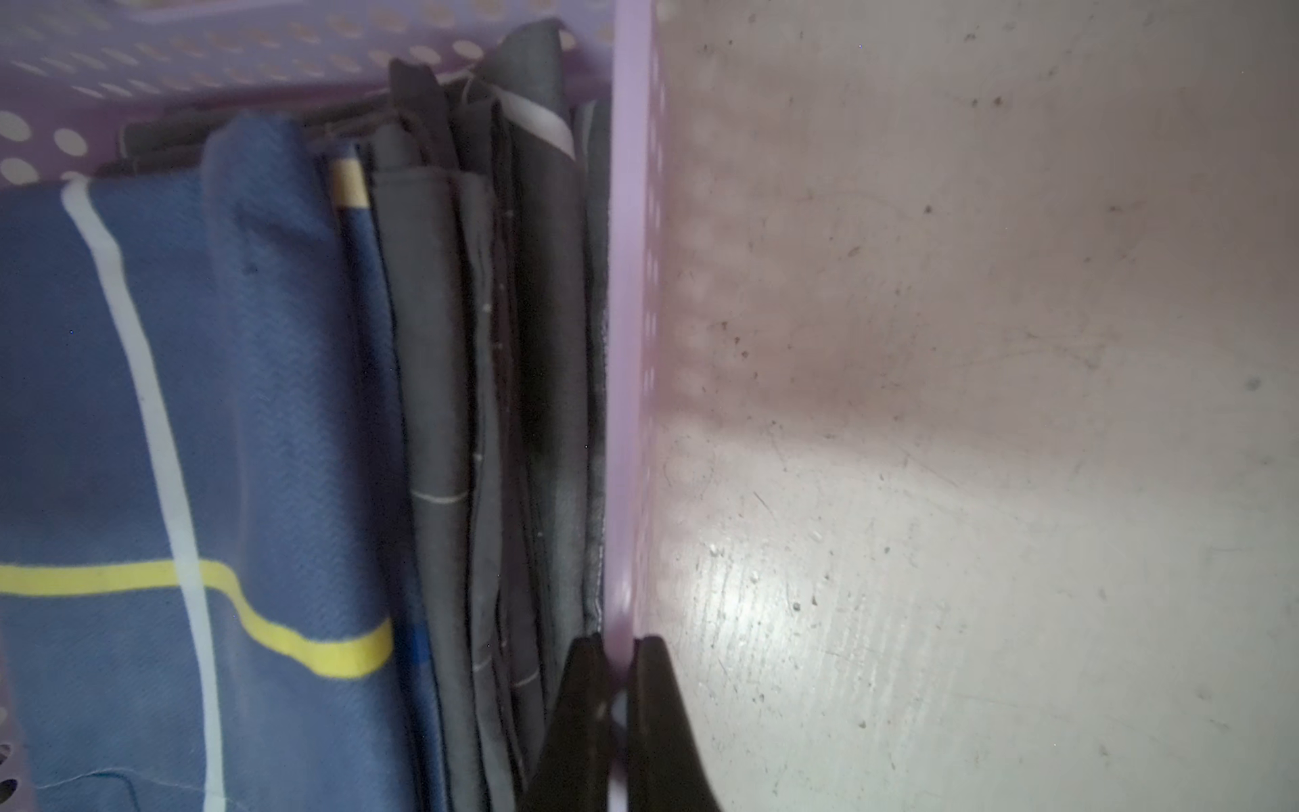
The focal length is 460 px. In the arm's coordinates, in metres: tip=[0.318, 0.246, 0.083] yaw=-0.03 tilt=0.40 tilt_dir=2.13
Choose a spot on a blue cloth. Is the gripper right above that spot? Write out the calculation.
Blue cloth: at (254, 317)
Where the gripper would land: (682, 528)
Error right in the picture ≈ -0.074 m
Error up in the picture ≈ 0.067 m
Picture right, in the arm's axes = (cos(yaw), sin(yaw)) = (cos(-0.03), sin(-0.03)) = (1.000, -0.030)
Picture up, in the arm's axes = (-sin(yaw), cos(yaw)) = (0.030, 1.000)
Move = error right * picture right + error up * picture up = -0.074 * (1.000, -0.030) + 0.067 * (0.030, 1.000) = (-0.072, 0.069) m
Goal = tip + move = (0.318, 0.246) + (-0.072, 0.069) = (0.246, 0.315) m
Distance to move = sqrt((-0.072)^2 + 0.069^2) = 0.100 m
Lined up (within 0.02 m)? 0.100 >= 0.02, so no
